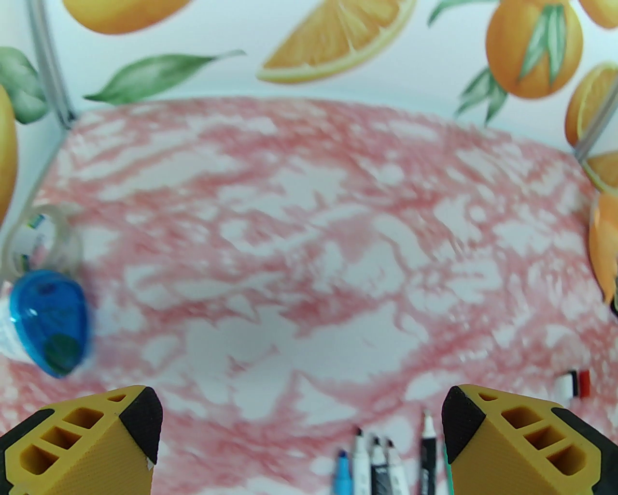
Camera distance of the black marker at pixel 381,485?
8 inches.
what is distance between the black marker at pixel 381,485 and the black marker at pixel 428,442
2 inches.
